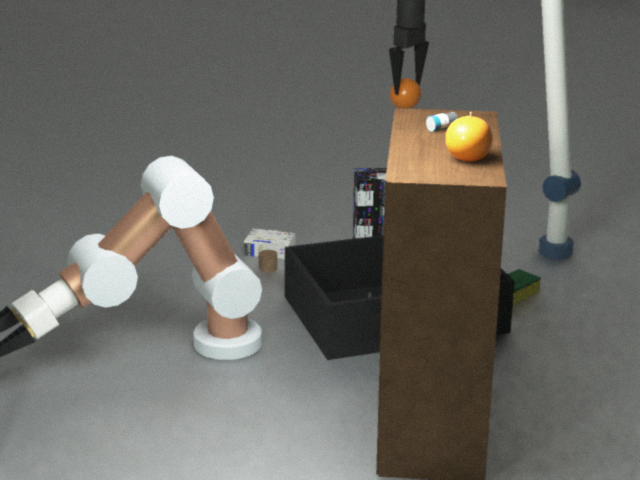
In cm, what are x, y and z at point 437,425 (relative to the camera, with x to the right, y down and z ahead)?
(19.2, 30.3, 199.4)

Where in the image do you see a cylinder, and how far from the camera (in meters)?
(268, 260), 2.781 meters

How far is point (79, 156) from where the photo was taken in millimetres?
3514

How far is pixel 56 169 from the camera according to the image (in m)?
3.412

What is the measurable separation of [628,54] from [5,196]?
252.7cm

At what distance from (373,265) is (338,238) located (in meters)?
0.292

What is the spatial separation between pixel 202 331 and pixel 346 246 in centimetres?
40.2

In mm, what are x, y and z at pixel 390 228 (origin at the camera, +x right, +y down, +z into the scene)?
(108, -18, 1865)

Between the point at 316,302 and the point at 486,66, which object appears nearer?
the point at 316,302

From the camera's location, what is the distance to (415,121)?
6.938 ft

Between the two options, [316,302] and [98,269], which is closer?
[98,269]

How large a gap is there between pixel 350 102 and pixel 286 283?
149.9 centimetres

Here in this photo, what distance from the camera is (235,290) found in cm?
236.1

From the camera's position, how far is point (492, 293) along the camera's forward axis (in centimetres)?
189.2

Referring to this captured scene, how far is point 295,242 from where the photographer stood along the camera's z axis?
9.577 ft

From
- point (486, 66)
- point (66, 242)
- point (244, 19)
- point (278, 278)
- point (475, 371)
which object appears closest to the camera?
point (475, 371)

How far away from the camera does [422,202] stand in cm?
184.4

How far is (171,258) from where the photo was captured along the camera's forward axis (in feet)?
9.379
